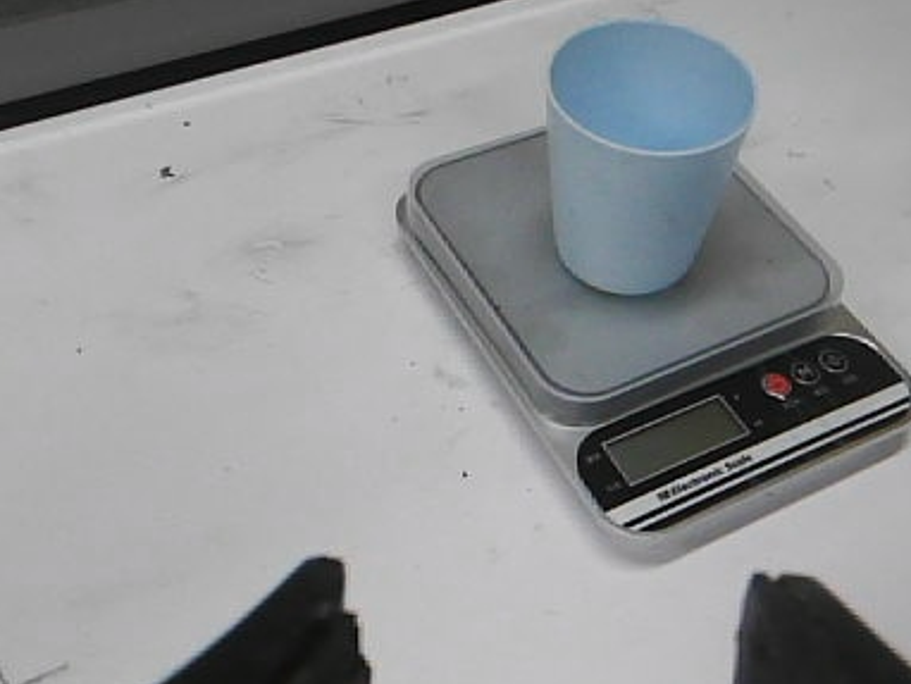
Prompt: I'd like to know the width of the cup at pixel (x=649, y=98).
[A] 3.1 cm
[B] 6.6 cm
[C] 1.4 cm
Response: B

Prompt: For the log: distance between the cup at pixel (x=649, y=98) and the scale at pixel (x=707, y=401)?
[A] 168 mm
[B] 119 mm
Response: B

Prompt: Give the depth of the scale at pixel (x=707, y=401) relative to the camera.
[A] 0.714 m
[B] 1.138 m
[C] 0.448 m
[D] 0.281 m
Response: C

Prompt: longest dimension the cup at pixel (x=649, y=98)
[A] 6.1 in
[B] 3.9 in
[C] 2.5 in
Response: B

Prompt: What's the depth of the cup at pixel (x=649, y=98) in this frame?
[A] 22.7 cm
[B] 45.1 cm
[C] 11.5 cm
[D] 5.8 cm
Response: B

